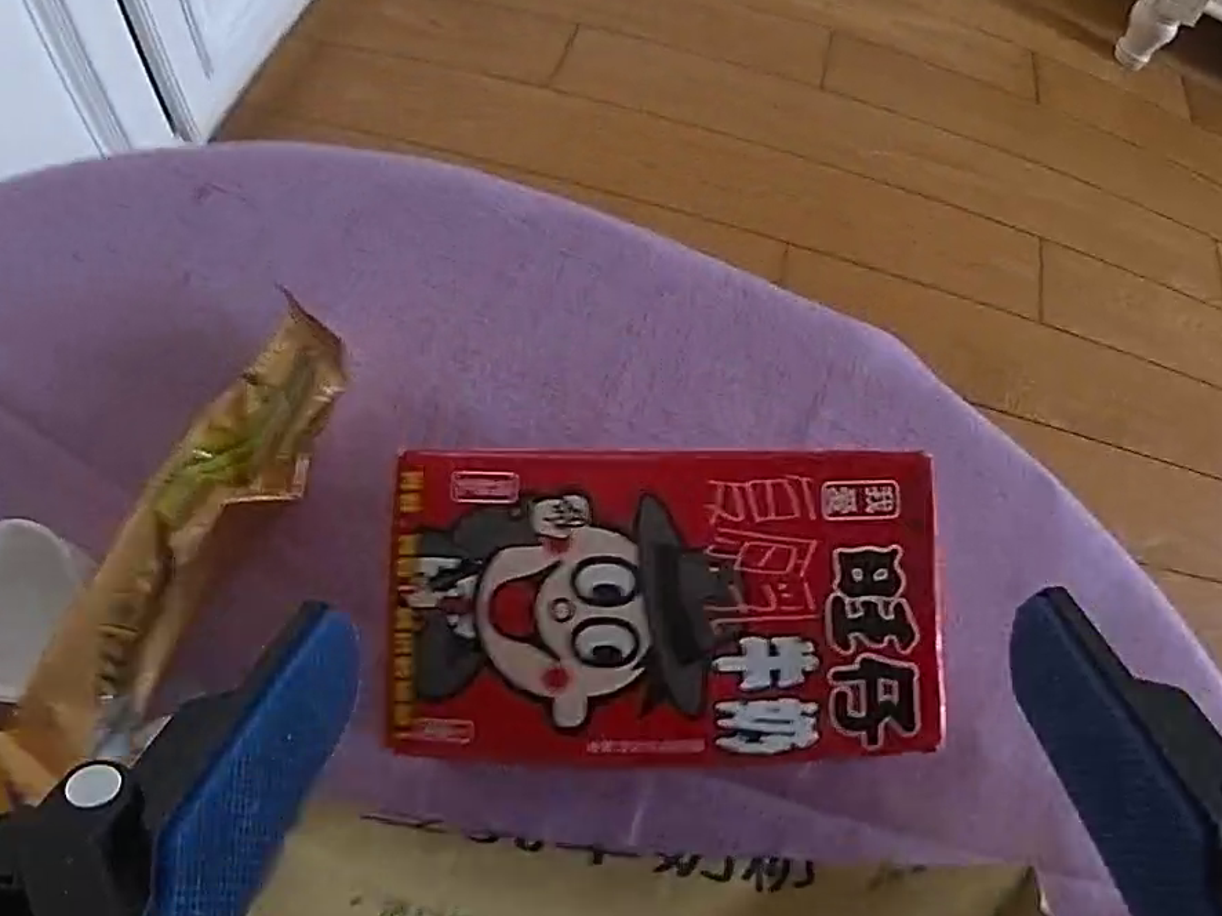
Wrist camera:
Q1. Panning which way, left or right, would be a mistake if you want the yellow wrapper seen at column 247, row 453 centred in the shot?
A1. right

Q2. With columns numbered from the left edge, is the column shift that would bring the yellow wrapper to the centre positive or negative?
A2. positive

